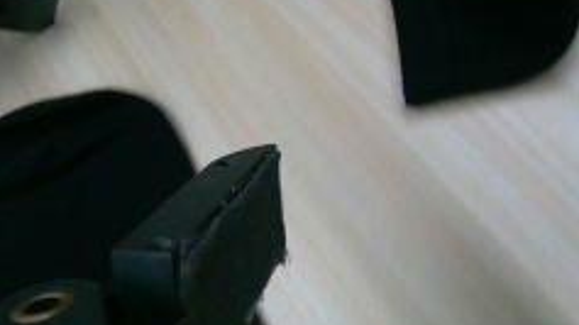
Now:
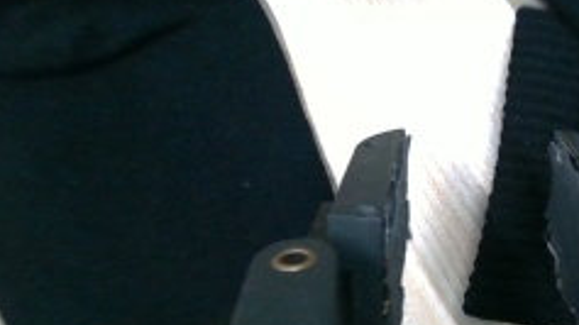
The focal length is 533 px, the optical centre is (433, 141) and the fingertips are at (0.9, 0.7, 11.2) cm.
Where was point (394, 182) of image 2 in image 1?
[222, 207]
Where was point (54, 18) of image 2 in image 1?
[24, 146]
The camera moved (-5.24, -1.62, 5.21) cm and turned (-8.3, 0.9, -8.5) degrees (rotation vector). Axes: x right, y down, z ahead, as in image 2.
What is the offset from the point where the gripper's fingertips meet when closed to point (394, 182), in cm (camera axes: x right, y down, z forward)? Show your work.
Same point in image 1: (222, 207)
Lens distortion: small
Without the rotation = (222, 207) rotated by (8.3, -0.9, 8.5) degrees = (211, 97)
Parallax in x = 211 − 394 = -183 px
Pixels from centre = 211 − 433 = -222 px
Depth = (focal length × move right − pixels from centre × move ahead) ÷ parallax = (533 × (-5.24) − (-222) × 5.21) ÷ (-183) = (-2792.92 − (-1156.62)) ÷ (-183) = -1636.3 ÷ (-183) = 8.9 cm
Right of the camera = (x − centre x) × depth ÷ focal length = (394 − 433) × 8.9 ÷ 533 = -0.7 cm
Down from the camera = (y − centre y) × depth ÷ focal length = (182 − 141) × 8.9 ÷ 533 = 0.7 cm
Offset = (right, down, depth) − fingertips = (-0.7, 0.7, 8.9) − (0.9, 0.7, 11.2) = (-1.6, 0.0, -2.3) cm
If I closed now, would that point be between the fingertips? yes
